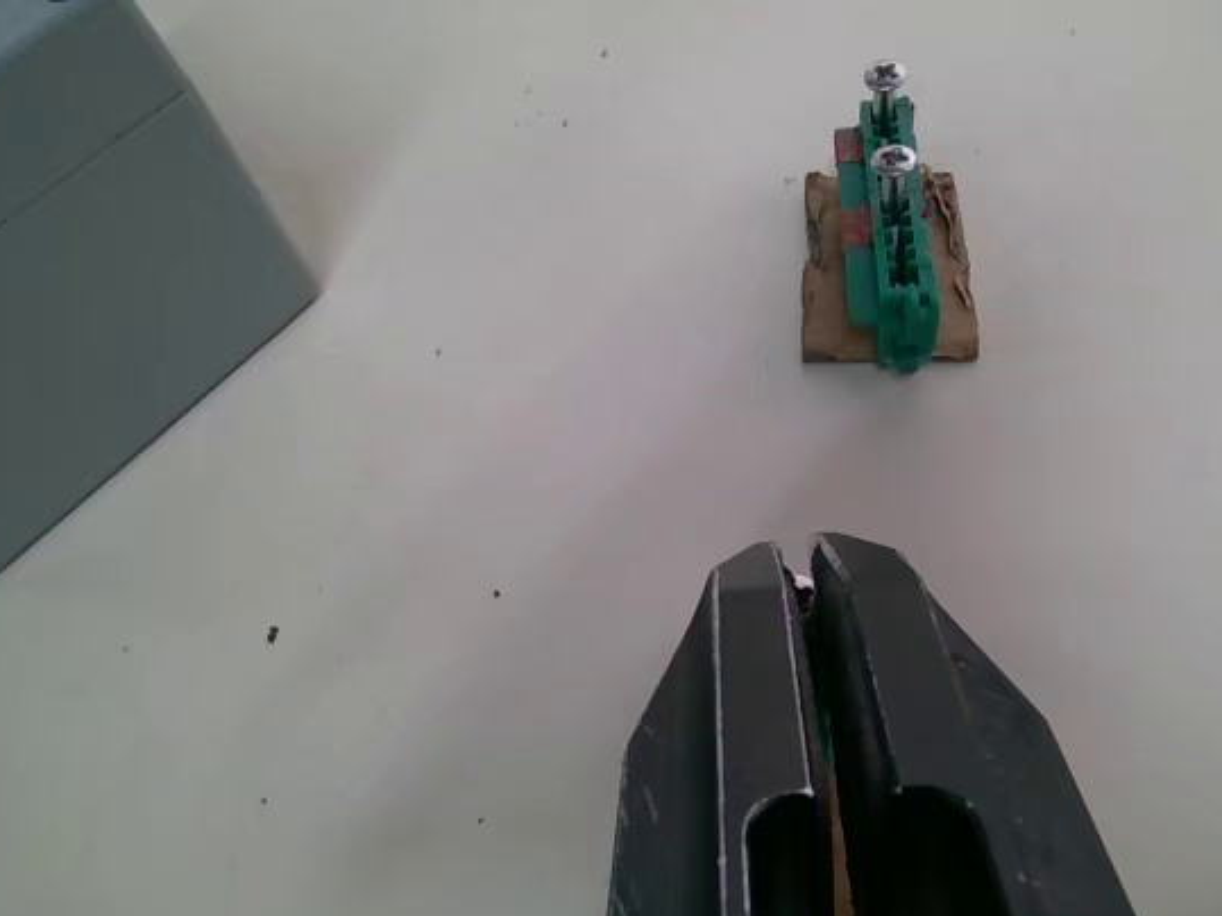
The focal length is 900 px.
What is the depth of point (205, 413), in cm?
13.8
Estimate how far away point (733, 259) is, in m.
0.142
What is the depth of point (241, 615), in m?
0.119
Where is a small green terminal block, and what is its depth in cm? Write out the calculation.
Pixel: (885, 232)
Endpoints: (872, 67), (900, 370)
Span in pixels = sqrt((900 - 872)^2 + (370 - 67)^2) = 304 px
True span: about 4.5 cm
Depth = focal length * true span / span in pixels = 900 * 4.5 / 304 = 13.3 cm
